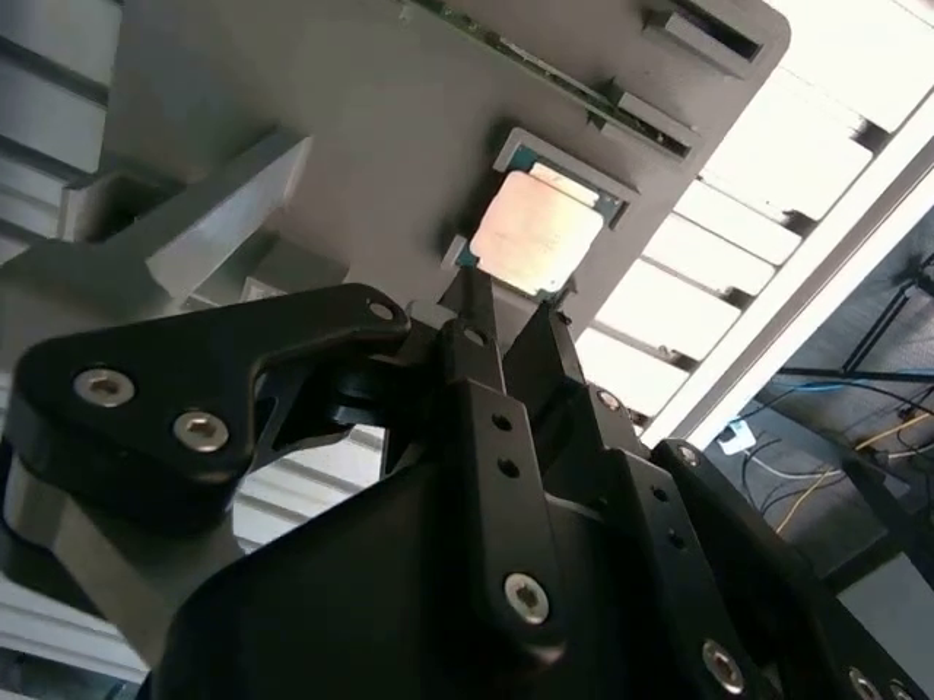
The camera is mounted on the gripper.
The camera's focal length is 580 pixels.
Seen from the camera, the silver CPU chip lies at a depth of 9 inches.
